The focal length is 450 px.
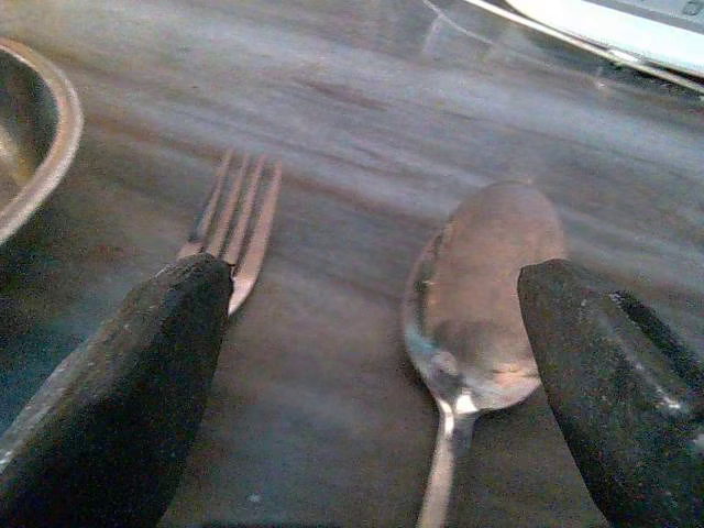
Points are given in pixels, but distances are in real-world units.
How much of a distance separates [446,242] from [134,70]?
172 mm

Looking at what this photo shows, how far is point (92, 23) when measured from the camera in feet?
0.814

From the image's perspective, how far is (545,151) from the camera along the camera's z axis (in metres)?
0.197

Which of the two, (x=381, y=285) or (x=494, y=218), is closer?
(x=381, y=285)

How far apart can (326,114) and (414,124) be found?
40 mm

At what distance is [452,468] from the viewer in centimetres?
9.6

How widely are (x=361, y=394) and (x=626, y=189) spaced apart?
147 mm

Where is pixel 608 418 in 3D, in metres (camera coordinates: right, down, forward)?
(0.039, 0.024, 0.067)

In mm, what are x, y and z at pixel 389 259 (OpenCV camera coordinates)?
(12, 0, 139)

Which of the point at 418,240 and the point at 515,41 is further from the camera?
the point at 515,41

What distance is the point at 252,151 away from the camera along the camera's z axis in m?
0.174

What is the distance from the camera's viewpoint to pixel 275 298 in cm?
12.4

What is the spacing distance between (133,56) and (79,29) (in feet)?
0.150

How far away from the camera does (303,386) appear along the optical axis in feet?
0.350

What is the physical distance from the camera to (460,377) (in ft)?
0.364

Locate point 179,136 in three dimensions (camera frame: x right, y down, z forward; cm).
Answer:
(-6.8, -4.8, 17.5)

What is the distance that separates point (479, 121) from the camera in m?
0.210

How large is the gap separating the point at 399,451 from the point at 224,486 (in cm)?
3.8

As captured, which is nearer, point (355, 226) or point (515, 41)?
point (355, 226)

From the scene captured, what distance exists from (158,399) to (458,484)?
0.064 m

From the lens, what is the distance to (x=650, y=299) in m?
0.138

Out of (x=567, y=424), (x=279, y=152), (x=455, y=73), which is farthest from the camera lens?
(x=455, y=73)

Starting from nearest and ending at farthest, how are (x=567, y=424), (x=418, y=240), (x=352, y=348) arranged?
1. (x=567, y=424)
2. (x=352, y=348)
3. (x=418, y=240)
